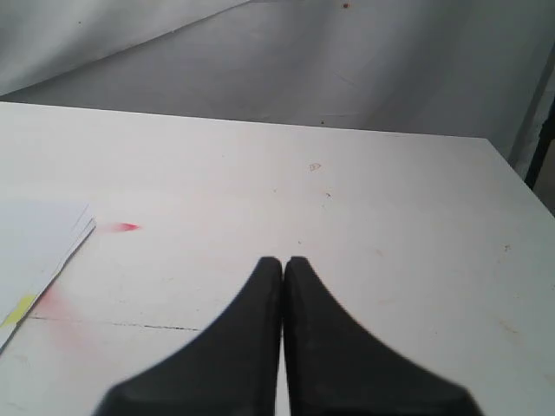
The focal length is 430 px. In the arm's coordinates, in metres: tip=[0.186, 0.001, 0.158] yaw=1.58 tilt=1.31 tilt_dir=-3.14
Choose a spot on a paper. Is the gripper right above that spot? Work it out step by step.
Paper: at (35, 238)
Spot straight below the gripper: below the picture
Error right in the picture: about -0.214 m
Error up in the picture: about 0.226 m
Picture right, in the arm's axes = (cos(yaw), sin(yaw)) = (cos(1.58), sin(1.58)) = (-0.009, 1.000)
Picture up, in the arm's axes = (-sin(yaw), cos(yaw)) = (-1.000, -0.009)
Move = error right * picture right + error up * picture up = -0.214 * (-0.009, 1.000) + 0.226 * (-1.000, -0.009) = (-0.224, -0.216) m
New position = tip + move = (0.186, 0.001) + (-0.224, -0.216) = (-0.038, -0.215) m
Length of the move = sqrt((-0.224)^2 + (-0.216)^2) = 0.311 m
Lined up (within 0.02 m)? 0.311 >= 0.02, so no
